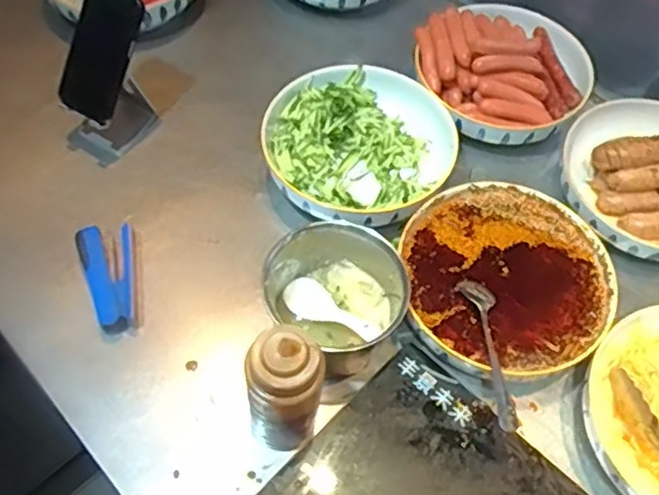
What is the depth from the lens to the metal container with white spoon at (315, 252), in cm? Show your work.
Opposite edges: (282, 236), (388, 337)
True size across the view: about 14.9 cm
Size in the image = sqrt((388 - 282)^2 + (337 - 236)^2) = 146 px
Focal length: about 660 px
Distance from the camera = focal length * true size / size in the image = 660 * 14.9 / 146 = 67.4 cm
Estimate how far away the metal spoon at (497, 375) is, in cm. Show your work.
Opposite edges: (466, 279), (516, 431)
True size across the view: about 15.5 cm
Size in the image = sqrt((516 - 466)^2 + (431 - 279)^2) = 160 px
Distance from the camera = focal length * true size / size in the image = 660 * 15.5 / 160 = 63.9 cm
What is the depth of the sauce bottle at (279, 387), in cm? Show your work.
Opposite edges: (284, 324), (284, 451)
True size across the view: about 10.9 cm
Size in the image = 451 - 324 = 127 px
Distance from the camera = focal length * true size / size in the image = 660 * 10.9 / 127 = 56.6 cm
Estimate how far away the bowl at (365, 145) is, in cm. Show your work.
Opposite edges: (260, 145), (459, 145)
True size across the view: about 24.3 cm
Size in the image = 459 - 260 = 199 px
Distance from the camera = focal length * true size / size in the image = 660 * 24.3 / 199 = 80.6 cm
